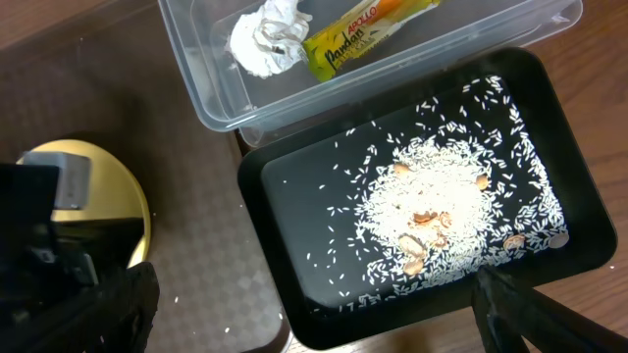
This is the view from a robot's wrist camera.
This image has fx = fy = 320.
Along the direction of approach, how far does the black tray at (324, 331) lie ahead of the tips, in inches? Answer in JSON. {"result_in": 5.4}
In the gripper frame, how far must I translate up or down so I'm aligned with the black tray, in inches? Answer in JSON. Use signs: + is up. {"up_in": -7.3}
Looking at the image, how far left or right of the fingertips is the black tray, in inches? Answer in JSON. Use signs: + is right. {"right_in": 0.5}
